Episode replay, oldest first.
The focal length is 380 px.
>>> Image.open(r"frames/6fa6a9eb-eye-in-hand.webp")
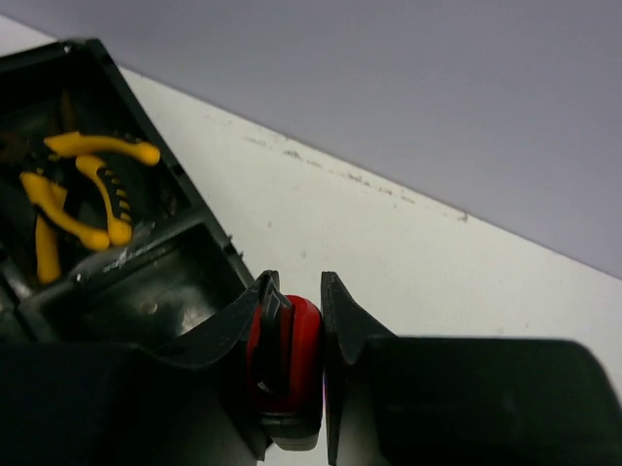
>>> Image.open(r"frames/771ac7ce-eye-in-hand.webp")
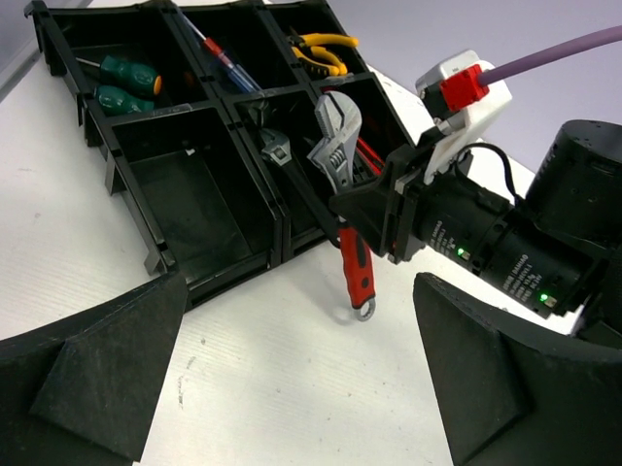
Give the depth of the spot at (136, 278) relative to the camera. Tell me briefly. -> Looks like 0.365 meters.
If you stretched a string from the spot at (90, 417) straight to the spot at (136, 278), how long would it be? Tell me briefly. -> Estimated: 0.303 meters.
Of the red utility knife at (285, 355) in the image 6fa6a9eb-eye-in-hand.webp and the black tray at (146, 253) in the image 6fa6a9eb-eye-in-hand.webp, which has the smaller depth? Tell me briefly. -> It's the red utility knife.
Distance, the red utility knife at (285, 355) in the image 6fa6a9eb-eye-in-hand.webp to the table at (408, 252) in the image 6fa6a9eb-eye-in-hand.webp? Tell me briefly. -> approx 0.336 meters
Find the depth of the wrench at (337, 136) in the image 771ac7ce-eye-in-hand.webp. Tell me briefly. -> That's 0.335 meters.
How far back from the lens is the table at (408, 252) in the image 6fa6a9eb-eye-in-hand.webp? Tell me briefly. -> About 0.417 meters.
